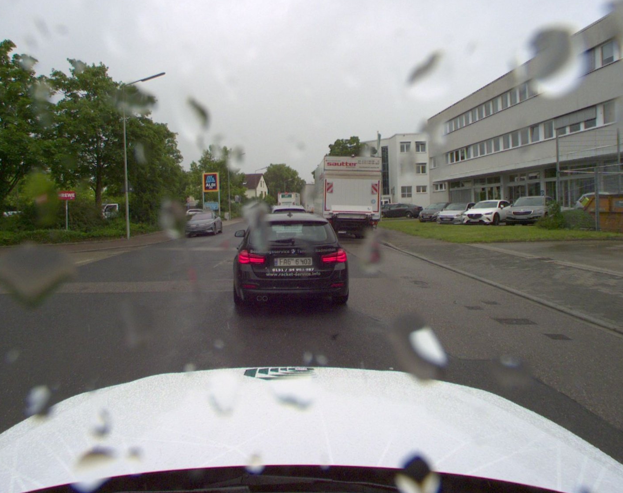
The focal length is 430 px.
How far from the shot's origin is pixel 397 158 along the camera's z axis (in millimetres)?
71392

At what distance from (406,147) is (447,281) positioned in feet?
216

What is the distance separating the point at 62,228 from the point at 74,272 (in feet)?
38.6

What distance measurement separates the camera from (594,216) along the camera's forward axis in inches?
699

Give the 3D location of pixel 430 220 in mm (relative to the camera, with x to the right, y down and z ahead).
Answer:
(8155, -1905, 30701)

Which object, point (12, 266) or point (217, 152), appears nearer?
point (12, 266)

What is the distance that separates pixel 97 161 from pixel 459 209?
2306 cm

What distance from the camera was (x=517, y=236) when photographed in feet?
53.2

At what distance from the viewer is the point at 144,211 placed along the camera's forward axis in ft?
91.9

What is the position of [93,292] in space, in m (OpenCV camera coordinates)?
(-4.17, 0.86, 7.88)

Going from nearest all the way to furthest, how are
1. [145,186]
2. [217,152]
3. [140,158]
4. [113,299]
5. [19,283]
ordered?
[113,299], [19,283], [140,158], [145,186], [217,152]

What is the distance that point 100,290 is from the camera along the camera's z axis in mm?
8122

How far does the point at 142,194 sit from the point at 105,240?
7.92 meters

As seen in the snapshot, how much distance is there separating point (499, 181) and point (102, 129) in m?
38.0

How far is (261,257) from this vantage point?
593 cm

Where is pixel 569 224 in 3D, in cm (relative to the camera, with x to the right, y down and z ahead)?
(1040, -97, 1853)

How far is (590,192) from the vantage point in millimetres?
17141

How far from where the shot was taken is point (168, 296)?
7.40 m

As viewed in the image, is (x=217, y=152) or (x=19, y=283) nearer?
(x=19, y=283)

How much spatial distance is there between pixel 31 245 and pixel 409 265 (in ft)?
55.2

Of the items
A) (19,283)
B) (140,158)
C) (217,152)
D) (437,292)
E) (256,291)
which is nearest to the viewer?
(256,291)

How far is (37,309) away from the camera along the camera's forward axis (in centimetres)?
663

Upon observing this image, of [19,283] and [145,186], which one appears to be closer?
[19,283]
